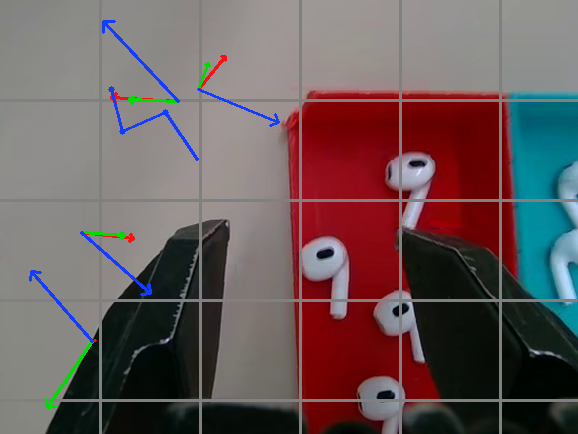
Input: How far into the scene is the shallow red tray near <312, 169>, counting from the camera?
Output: Around 15.4 cm.
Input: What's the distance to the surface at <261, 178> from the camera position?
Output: Somewhere near 15.1 cm.
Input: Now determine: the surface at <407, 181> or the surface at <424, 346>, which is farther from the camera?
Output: I'd go with the surface at <407, 181>.
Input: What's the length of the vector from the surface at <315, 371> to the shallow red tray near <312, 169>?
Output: Estimated: 7.1 cm.
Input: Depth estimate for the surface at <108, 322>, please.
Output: I'd estimate 6.5 cm.
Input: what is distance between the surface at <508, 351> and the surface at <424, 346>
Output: Somewhere around 3.3 cm.
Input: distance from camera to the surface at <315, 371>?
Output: Around 15.0 cm.
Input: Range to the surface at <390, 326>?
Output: I'd estimate 14.9 cm.
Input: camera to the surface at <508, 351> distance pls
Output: Maybe 6.3 cm.
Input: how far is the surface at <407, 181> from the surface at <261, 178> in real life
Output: Approximately 5.2 cm.
